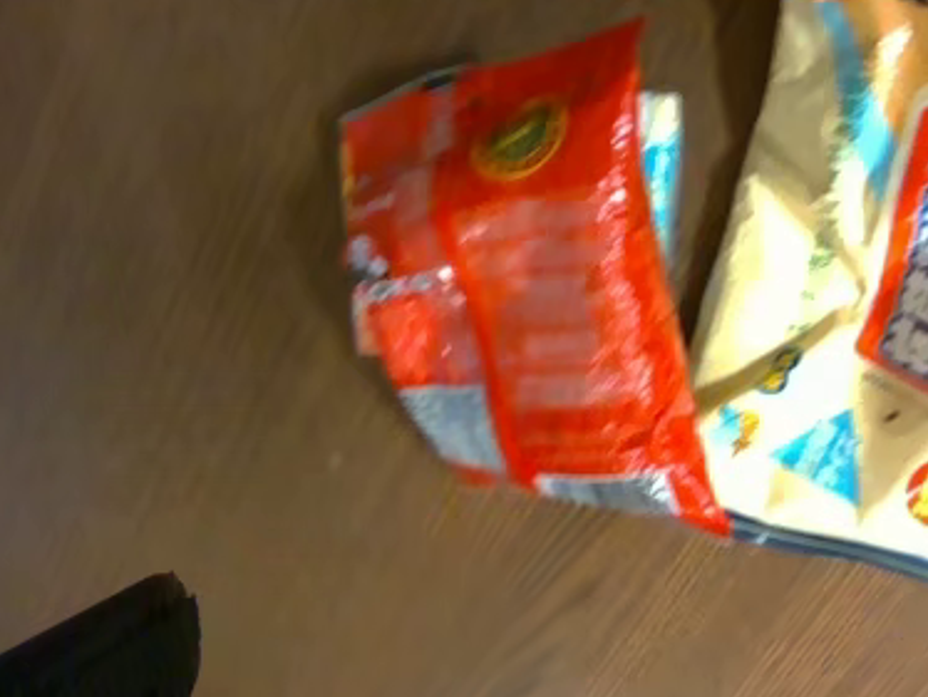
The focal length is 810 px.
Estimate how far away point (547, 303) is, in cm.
23.4
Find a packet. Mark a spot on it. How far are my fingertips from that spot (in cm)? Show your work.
Where the fingertips would meet: at (576, 622), depth: about 9.5 cm
Packet: at (517, 321), depth: about 23.9 cm
Ahead = object depth - fingertip depth = 23.9 - 9.5 = 14.4 cm
Right of the fingertips: about -1.8 cm
Down from the fingertips: about -3.7 cm
Total distance = sqrt(ahead^2 + right^2 + down^2) = sqrt(14.4^2 + (-1.8)^2 + (-3.7)^2) = 15.0 cm
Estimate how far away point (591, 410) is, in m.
0.239
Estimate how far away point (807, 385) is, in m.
0.270
